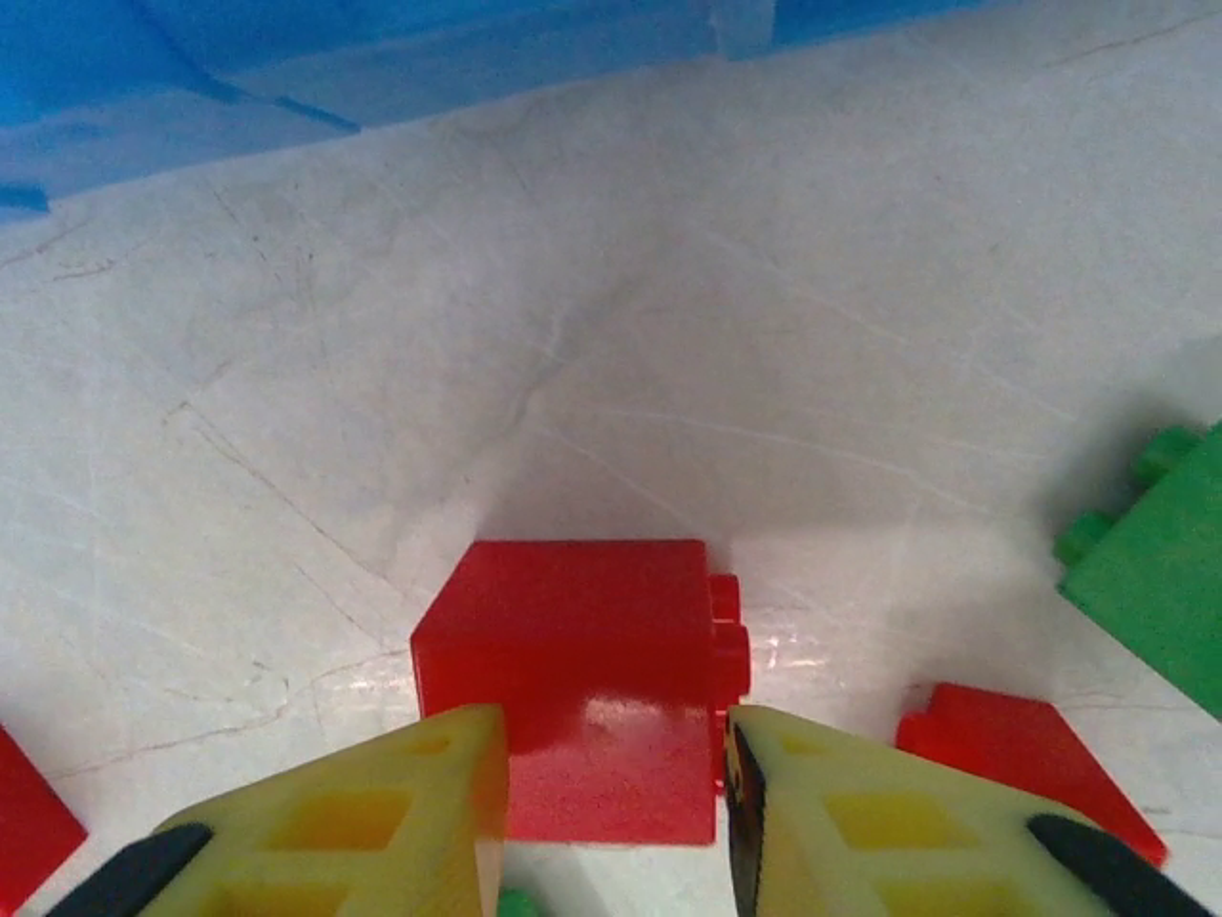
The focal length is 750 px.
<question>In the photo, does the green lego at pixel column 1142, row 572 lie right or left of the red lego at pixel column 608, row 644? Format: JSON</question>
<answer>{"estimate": "right"}</answer>
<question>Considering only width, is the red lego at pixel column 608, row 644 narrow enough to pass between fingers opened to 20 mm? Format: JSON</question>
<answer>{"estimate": false}</answer>
